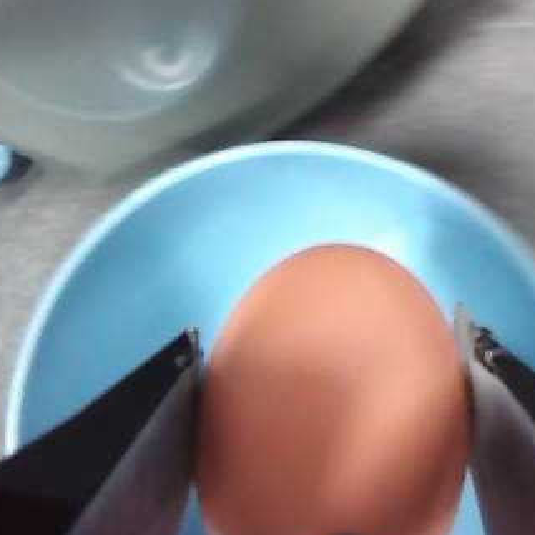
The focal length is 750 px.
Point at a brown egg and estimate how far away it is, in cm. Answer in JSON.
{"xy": [333, 421], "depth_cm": 10.0}
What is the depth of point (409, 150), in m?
0.213
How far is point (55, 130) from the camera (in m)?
0.143
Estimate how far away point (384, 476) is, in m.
0.098
